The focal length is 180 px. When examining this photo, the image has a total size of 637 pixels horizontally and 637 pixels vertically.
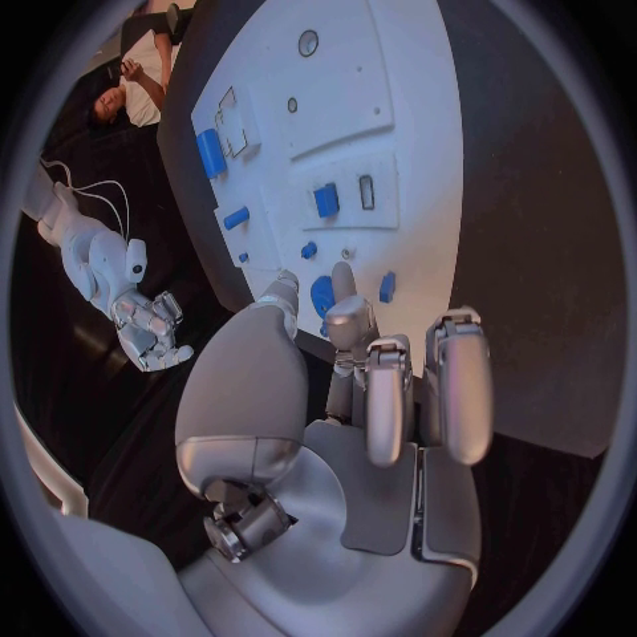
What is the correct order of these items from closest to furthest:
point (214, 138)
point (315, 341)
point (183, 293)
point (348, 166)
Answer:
point (348, 166) < point (214, 138) < point (315, 341) < point (183, 293)

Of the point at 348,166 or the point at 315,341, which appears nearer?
the point at 348,166

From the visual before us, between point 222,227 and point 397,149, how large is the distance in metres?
0.32

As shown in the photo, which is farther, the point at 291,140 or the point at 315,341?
the point at 315,341

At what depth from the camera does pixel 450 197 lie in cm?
10.8

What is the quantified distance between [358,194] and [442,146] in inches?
3.09

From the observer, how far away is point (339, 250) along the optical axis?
20.1 centimetres

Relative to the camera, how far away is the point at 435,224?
0.13 m

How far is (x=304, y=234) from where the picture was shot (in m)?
0.22

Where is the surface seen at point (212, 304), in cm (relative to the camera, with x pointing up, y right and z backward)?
(8.2, -81.5, -120.6)

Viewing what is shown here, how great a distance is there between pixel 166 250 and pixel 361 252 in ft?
3.96

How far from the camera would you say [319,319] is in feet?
0.94

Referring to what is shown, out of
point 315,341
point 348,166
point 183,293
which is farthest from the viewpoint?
point 183,293

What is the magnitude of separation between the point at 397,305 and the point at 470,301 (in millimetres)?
78

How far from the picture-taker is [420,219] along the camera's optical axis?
0.13 metres

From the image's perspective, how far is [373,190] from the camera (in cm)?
13.7

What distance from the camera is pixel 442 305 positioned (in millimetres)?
156

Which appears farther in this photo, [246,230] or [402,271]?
[246,230]

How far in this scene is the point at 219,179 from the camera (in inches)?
10.00

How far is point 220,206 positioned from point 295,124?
0.720 ft

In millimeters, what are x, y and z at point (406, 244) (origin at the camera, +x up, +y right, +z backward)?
(54, 78, -151)

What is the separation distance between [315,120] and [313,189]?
57 mm

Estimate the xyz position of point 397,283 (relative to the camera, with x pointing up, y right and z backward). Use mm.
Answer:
(29, 78, -177)
